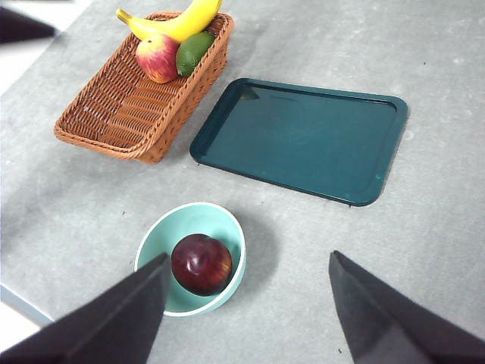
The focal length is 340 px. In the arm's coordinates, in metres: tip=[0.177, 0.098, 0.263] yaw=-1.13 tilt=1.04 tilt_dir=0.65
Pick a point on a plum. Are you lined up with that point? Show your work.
Plum: at (202, 264)
Spot straight below the gripper: below the image
Gap right in the image ≈ -0.108 m
Gap up in the image ≈ 0.083 m
Image right, in the arm's axes = (cos(yaw), sin(yaw)) = (cos(-1.13), sin(-1.13)) = (0.427, -0.904)
Image up, in the arm's axes = (-sin(yaw), cos(yaw)) = (0.904, 0.427)
Move = gap right × image right + gap up × image up = -0.108 × (0.427, -0.904) + 0.083 × (0.904, 0.427) = (0.029, 0.133) m
Target = tip + move = (0.177, 0.098) + (0.029, 0.133) = (0.206, 0.231) m
Length of the move = √(0.029² + 0.133²) = 0.136 m
Lined up (within 0.02 m)? 0.136 ≥ 0.02, so no
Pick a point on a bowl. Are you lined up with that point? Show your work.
Bowl: at (198, 218)
Spot straight below the gripper: below the image
Gap right in the image ≈ -0.130 m
Gap up in the image ≈ 0.150 m
Image right, in the arm's axes = (cos(yaw), sin(yaw)) = (cos(-1.13), sin(-1.13)) = (0.427, -0.904)
Image up, in the arm's axes = (-sin(yaw), cos(yaw)) = (0.904, 0.427)
Move = gap right × image right + gap up × image up = -0.130 × (0.427, -0.904) + 0.150 × (0.904, 0.427) = (0.080, 0.182) m
Target = tip + move = (0.177, 0.098) + (0.080, 0.182) = (0.257, 0.280) m
Length of the move = √(0.080² + 0.182²) = 0.199 m
Lined up (within 0.02 m)? 0.199 ≥ 0.02, so no
